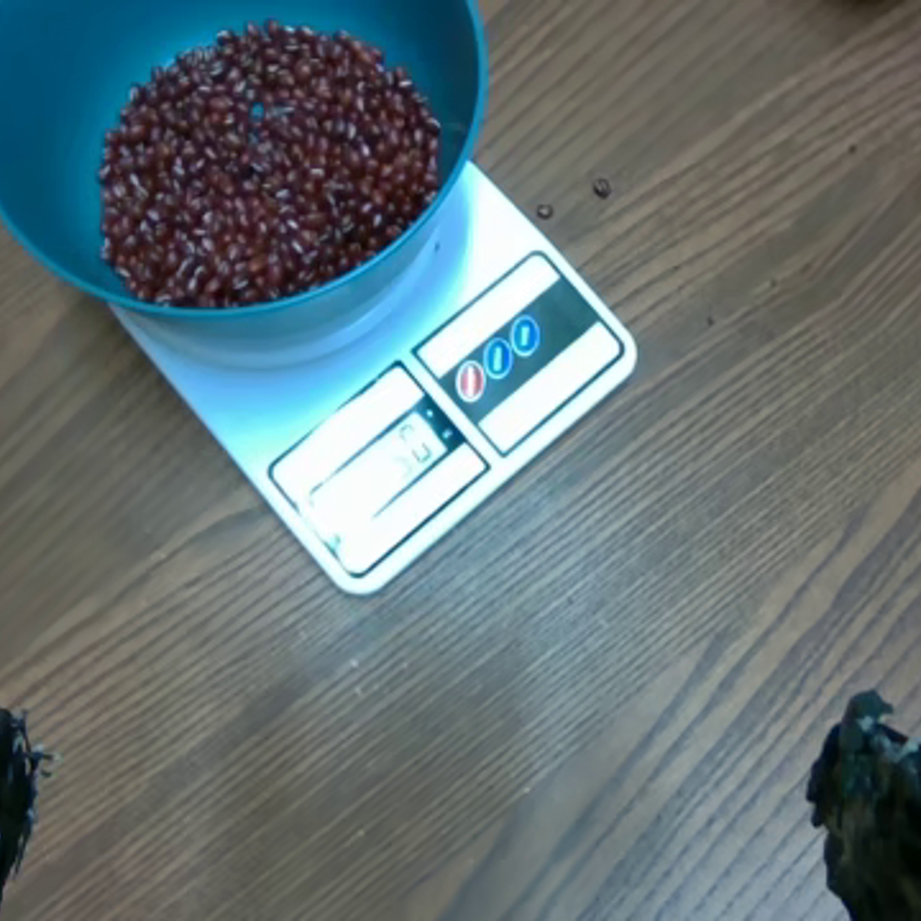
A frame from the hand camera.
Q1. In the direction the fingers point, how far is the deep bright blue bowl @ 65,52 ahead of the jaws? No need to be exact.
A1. roughly 10 in

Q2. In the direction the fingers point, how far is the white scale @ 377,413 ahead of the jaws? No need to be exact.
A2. roughly 9 in

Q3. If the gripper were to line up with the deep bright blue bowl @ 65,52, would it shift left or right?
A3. left

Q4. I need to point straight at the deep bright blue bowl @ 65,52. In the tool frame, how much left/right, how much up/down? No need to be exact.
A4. 5 in left / 3 in up

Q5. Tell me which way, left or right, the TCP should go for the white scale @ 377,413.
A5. left

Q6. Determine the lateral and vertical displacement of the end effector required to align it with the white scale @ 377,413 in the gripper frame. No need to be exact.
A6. 1 in left / 2 in down

